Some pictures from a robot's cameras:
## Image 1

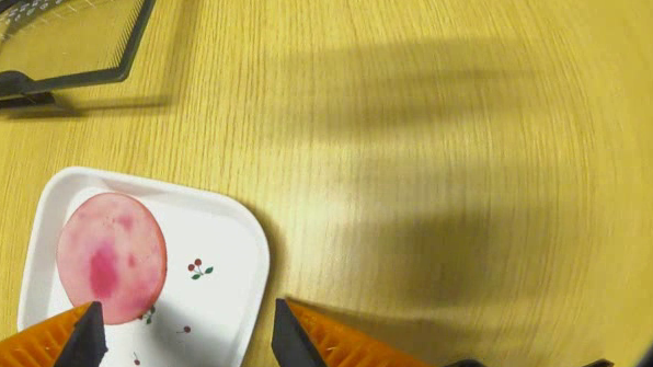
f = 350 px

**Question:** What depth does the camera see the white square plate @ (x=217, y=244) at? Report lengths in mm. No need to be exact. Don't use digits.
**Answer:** One hundred sixty-three millimetres.

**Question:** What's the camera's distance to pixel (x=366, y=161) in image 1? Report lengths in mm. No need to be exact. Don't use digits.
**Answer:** One hundred sixty-two millimetres.

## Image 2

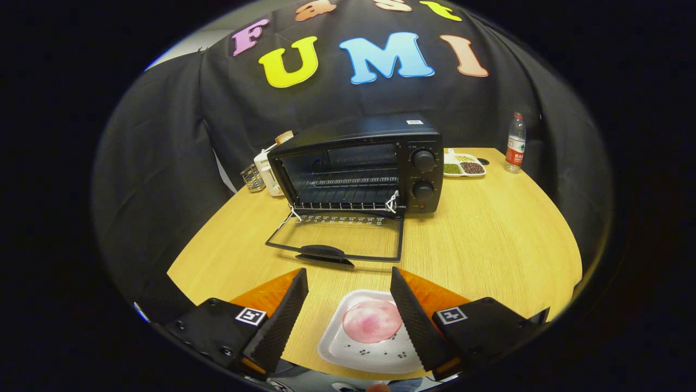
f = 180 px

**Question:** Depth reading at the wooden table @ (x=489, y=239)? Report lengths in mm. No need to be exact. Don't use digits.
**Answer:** Two hundred forty-two millimetres.

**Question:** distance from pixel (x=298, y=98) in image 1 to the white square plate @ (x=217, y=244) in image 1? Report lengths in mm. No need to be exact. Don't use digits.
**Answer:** Ninety-one millimetres.

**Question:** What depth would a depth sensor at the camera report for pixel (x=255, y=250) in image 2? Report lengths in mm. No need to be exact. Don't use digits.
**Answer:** Three hundred twenty-six millimetres.

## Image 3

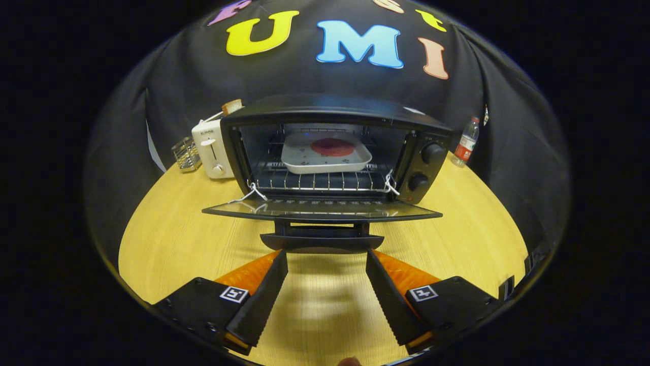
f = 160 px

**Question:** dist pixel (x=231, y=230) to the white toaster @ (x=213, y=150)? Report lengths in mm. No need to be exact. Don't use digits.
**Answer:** One hundred sixty-two millimetres.

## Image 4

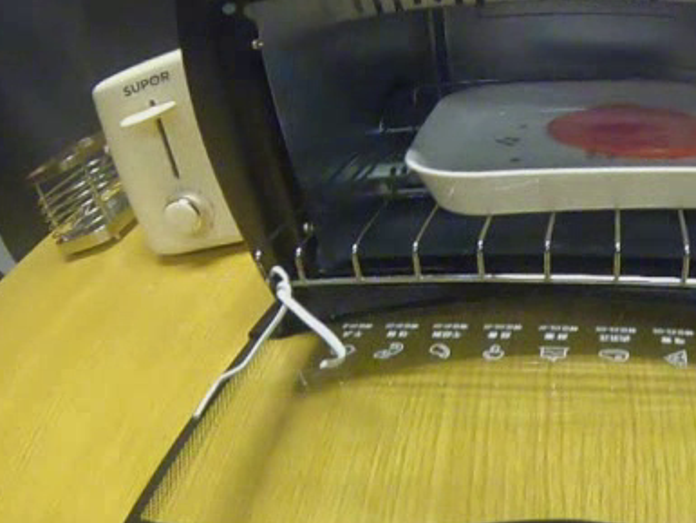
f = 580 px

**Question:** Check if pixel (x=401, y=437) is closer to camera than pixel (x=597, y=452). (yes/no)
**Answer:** No.

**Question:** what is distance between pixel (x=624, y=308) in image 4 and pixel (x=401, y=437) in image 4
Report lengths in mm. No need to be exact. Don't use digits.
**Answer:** One hundred one millimetres.

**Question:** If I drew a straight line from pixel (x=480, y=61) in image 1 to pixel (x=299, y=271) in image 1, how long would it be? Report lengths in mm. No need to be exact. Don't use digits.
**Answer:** One hundred fifty millimetres.

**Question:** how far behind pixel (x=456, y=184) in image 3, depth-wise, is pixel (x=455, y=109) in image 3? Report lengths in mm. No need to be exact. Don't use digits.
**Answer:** Two hundred sixteen millimetres.

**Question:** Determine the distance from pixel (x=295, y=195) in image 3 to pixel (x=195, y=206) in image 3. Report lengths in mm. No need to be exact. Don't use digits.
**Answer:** One hundred ninety-four millimetres.

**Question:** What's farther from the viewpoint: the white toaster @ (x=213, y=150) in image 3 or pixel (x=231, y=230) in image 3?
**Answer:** The white toaster @ (x=213, y=150) in image 3.

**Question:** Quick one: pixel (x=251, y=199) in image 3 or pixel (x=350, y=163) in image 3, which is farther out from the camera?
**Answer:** Pixel (x=350, y=163) in image 3.

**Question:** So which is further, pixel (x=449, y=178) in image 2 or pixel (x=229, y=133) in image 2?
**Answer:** Pixel (x=229, y=133) in image 2.

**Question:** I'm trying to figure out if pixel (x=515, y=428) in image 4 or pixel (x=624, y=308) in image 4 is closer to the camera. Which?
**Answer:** Pixel (x=515, y=428) in image 4.

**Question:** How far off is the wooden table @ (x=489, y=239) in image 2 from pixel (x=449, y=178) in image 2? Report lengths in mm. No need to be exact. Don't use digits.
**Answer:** Two hundred forty-four millimetres.

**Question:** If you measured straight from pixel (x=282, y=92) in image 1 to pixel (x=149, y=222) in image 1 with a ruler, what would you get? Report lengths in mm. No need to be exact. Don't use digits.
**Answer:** One hundred three millimetres.

